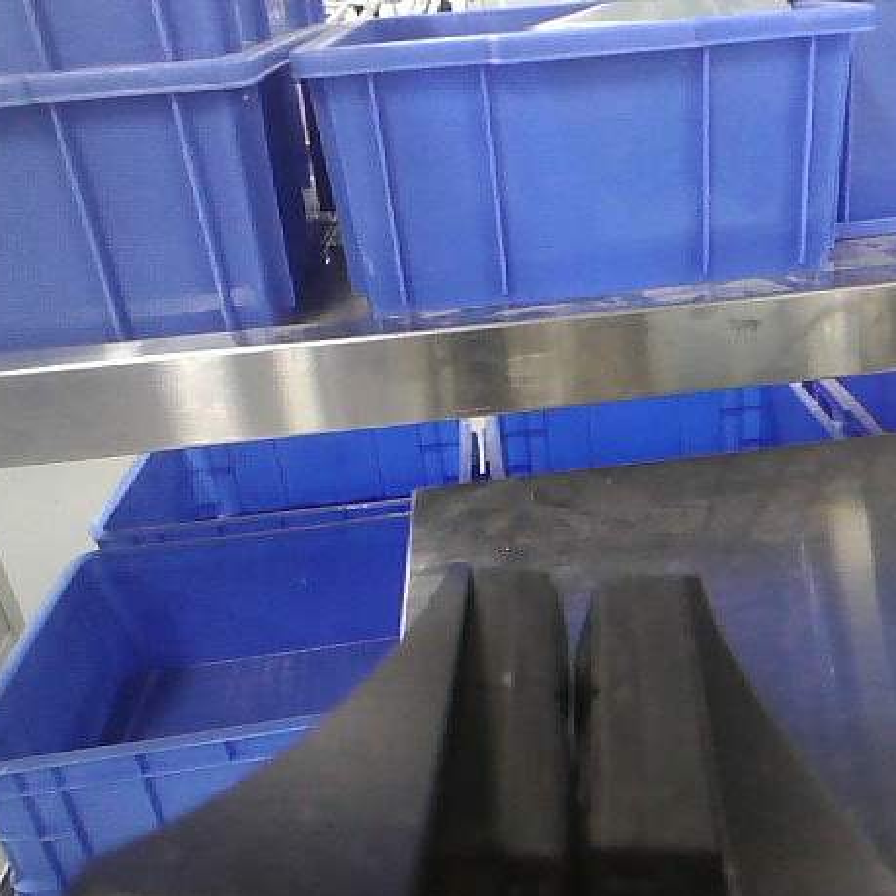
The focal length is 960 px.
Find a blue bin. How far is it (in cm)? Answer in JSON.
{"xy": [516, 164], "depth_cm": 59.9}
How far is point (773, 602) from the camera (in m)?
0.48
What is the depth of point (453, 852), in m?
0.07
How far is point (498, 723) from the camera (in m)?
0.09
